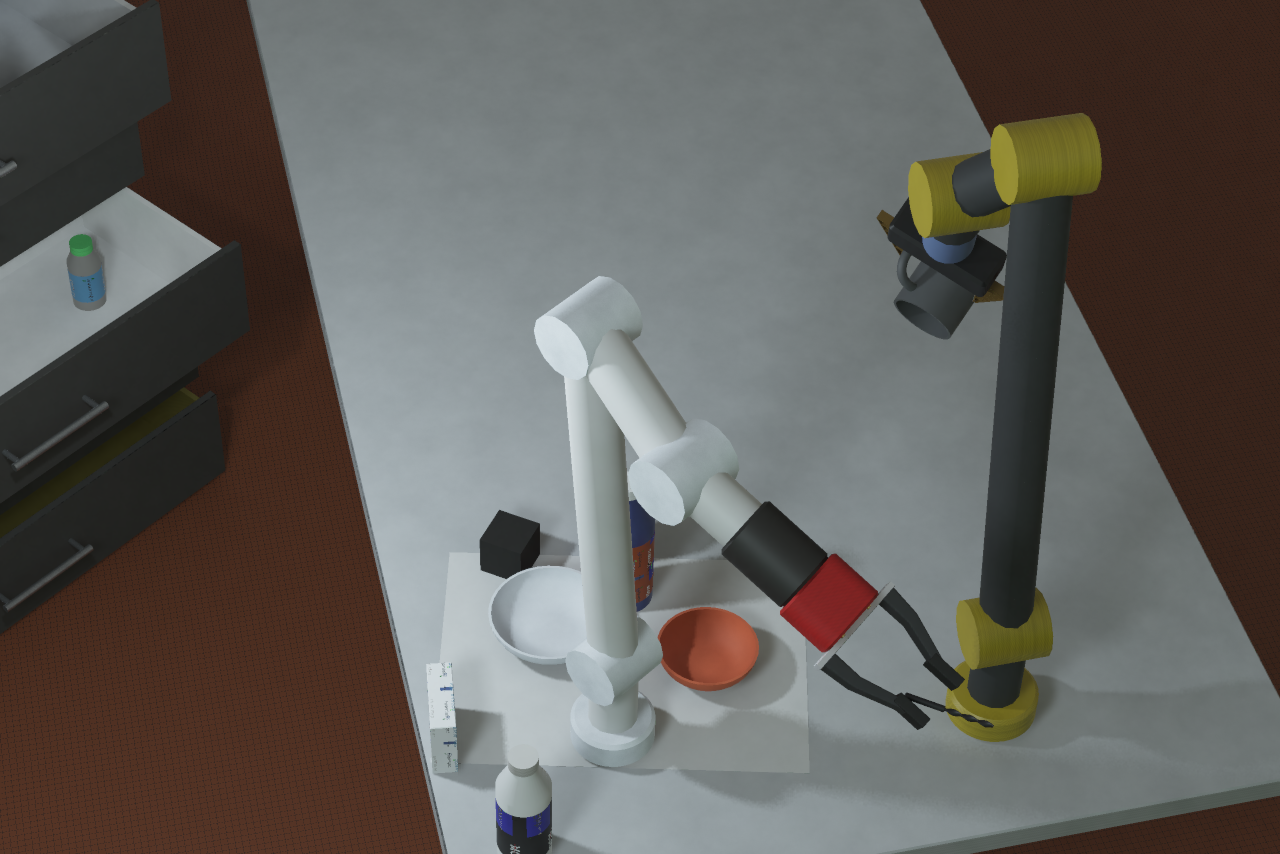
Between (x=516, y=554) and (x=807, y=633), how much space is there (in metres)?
0.63

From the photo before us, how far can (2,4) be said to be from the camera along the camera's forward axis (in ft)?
11.81

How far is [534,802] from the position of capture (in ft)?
8.65

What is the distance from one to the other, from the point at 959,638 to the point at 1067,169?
0.59 meters

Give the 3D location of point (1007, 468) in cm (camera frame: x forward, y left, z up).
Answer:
(262.2, -35.1, -4.0)

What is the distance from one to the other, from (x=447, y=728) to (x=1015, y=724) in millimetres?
583

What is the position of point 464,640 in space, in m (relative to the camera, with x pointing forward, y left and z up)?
(2.917, 0.187, -0.227)

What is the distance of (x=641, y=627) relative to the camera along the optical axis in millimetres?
2731

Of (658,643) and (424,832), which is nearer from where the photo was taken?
(658,643)

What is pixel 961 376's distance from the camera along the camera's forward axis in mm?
3219

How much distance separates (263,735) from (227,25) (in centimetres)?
154.9

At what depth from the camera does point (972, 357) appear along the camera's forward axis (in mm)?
3242

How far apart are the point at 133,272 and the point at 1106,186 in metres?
1.61

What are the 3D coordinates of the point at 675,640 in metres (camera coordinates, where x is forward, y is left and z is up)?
(2.906, -0.038, -0.226)

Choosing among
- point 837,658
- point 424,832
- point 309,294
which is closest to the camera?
point 837,658

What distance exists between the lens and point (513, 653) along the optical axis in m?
2.87

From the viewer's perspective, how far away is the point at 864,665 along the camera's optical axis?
9.529 feet

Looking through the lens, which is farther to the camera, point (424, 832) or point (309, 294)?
point (309, 294)

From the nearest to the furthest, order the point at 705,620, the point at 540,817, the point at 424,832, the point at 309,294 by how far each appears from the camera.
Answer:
the point at 540,817 < the point at 705,620 < the point at 424,832 < the point at 309,294

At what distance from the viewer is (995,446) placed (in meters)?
2.62

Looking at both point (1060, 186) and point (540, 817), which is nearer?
point (1060, 186)

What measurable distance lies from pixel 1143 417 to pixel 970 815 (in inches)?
55.71

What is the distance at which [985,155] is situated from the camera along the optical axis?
2488 mm
